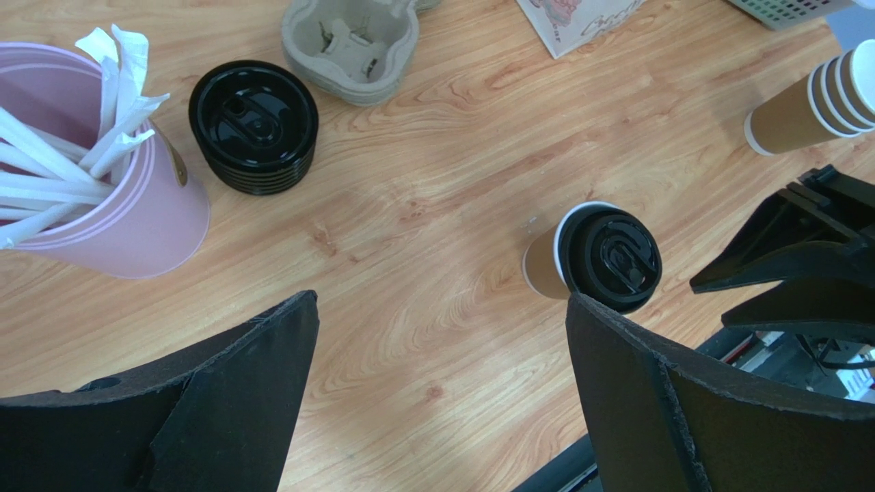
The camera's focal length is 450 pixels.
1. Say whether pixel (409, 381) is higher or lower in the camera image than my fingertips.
lower
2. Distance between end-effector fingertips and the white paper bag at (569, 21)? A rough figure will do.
42 cm
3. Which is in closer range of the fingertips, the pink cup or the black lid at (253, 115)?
the pink cup
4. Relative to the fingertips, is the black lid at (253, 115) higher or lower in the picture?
higher
